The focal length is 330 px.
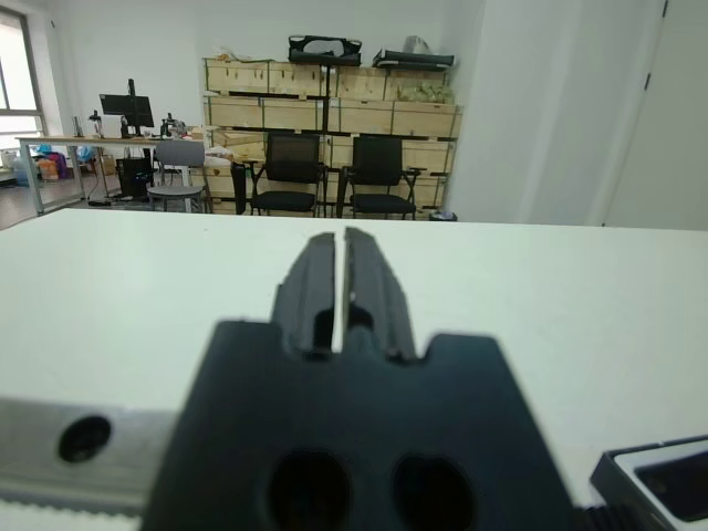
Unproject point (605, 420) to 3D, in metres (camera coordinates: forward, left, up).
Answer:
(0.211, -0.177, -0.101)

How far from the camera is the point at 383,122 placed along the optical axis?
2903 millimetres

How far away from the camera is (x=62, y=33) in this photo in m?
3.314

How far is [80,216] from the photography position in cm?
64.7

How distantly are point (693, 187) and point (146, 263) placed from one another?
8.400ft

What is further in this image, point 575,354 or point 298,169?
point 298,169

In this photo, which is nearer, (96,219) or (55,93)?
(96,219)

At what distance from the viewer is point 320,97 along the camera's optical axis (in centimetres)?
286.3

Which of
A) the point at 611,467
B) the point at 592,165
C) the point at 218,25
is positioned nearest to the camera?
the point at 611,467

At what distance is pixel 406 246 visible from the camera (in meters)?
0.548

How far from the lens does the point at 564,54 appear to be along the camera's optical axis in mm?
2233

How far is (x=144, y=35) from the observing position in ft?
10.769

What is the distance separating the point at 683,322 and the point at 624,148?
268.7 cm

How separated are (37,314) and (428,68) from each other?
3.287m

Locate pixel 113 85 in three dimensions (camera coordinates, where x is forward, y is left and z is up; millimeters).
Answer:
(3471, 2417, 1963)

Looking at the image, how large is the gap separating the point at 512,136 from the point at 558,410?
282.9cm

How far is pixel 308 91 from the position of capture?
2.846 m

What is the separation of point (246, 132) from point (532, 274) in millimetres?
2942

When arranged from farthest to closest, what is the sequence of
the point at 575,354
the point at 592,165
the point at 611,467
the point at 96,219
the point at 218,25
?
the point at 218,25 > the point at 592,165 > the point at 96,219 > the point at 575,354 > the point at 611,467

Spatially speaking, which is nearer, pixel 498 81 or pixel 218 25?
pixel 498 81

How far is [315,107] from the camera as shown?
2.880 m

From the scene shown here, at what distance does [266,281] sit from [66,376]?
204 millimetres

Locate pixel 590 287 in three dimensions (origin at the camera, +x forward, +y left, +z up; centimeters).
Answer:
(41.7, -32.5, -2.5)
